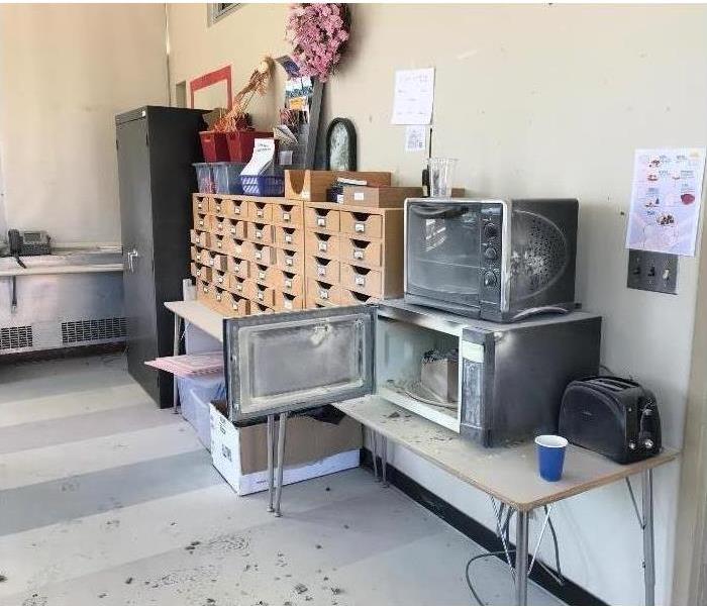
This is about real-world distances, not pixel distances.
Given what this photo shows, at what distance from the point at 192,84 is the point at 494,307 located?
3789mm

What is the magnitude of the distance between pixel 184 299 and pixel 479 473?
2776 millimetres

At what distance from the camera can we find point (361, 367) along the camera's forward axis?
212 centimetres

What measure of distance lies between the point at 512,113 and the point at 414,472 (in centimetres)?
154

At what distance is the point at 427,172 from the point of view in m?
2.30

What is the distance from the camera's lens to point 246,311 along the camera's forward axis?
3340mm

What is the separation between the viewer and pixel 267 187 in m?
3.17

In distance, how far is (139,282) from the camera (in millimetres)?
4199

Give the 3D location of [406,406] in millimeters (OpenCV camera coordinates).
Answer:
(163, 319, 2029)

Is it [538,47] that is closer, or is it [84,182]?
[538,47]

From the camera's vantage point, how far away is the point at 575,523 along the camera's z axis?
2113 millimetres

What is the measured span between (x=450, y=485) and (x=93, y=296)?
11.1 ft

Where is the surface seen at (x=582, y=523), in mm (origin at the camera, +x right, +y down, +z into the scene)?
(725, 699, 2088)

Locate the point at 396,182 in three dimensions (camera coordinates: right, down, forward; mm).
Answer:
(179, -503, 2748)

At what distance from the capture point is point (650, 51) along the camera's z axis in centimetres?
173

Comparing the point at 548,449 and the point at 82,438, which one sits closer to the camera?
the point at 548,449

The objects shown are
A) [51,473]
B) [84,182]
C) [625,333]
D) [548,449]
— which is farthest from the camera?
[84,182]

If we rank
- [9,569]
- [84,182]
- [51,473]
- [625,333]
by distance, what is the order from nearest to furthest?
[625,333] < [9,569] < [51,473] < [84,182]

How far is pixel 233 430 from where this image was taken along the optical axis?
2861 millimetres

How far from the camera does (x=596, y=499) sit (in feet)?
6.66

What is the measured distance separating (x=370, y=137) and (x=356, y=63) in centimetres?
35

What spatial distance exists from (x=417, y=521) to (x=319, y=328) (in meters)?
1.10

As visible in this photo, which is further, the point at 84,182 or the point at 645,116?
the point at 84,182
